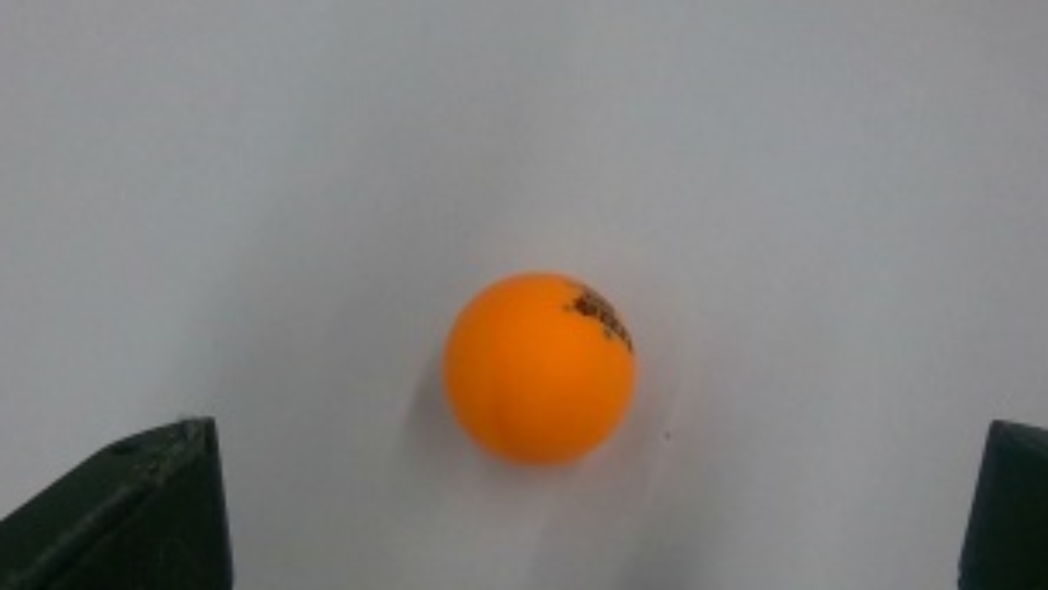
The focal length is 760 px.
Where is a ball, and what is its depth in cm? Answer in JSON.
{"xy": [539, 366], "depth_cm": 14.7}
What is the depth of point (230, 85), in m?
0.226
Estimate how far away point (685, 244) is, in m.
0.189
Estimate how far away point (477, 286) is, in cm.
19.5
